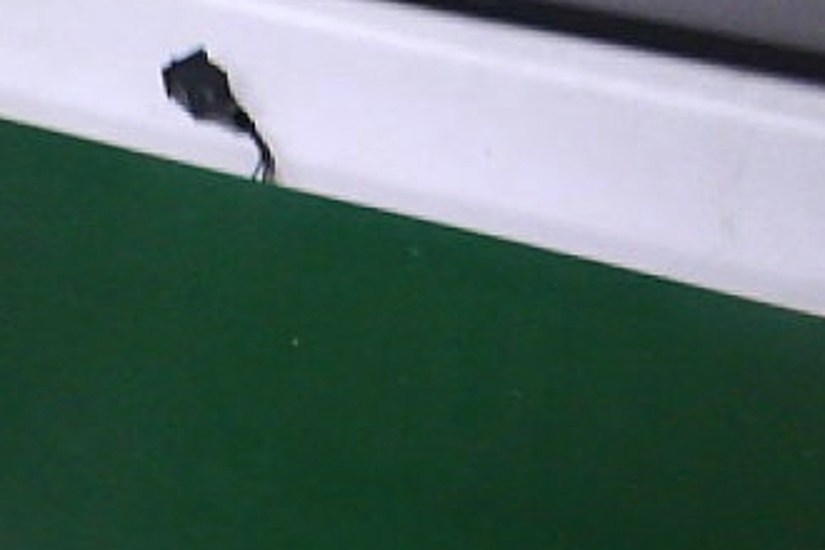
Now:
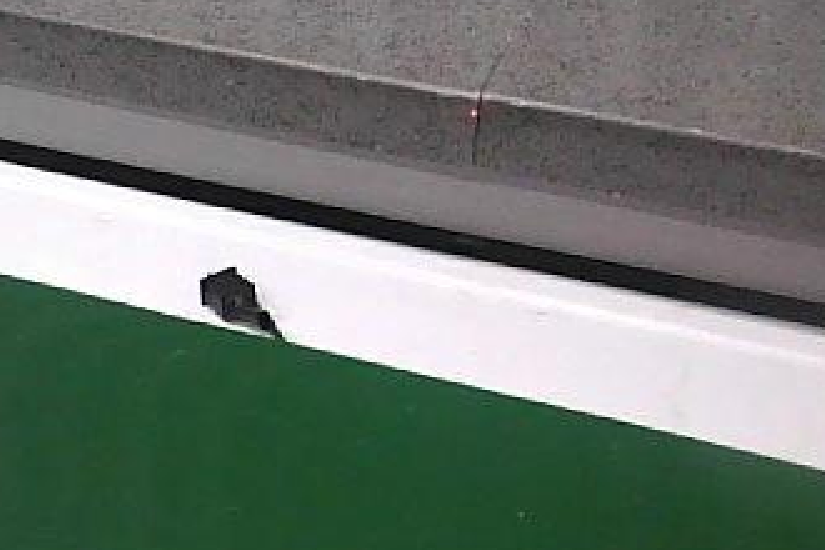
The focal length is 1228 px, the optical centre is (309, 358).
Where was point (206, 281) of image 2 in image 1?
[169, 70]
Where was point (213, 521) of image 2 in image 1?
[176, 431]
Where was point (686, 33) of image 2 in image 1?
out of view
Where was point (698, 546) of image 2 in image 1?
[754, 444]
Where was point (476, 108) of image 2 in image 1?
out of view
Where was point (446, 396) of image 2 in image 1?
[453, 249]
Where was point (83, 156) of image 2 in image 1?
out of view
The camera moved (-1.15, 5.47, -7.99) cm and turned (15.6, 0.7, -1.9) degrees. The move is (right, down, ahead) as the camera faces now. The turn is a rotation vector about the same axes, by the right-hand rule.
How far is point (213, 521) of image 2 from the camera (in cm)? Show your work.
In image 1: (176, 431)
Lens distortion: small
With the camera's turn undone = (176, 431) rotated by (-15.6, -0.7, 1.9) degrees = (145, 776)
Parallax in y = 776 − 521 = 255 px
Pixels from centre = 776 − 358 = 418 px
Depth = (focal length × move down − pixels from centre × move ahead) / parallax = (1228 × 5.47 − 418 × (-7.99)) / 255 = (6717.16 − (-3339.82)) / 255 = 10056.98 / 255 = 39.4 cm
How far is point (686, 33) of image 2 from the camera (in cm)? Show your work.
In image 1: out of view, so can't triangulate
Estimated depth ≈ 60.4 cm
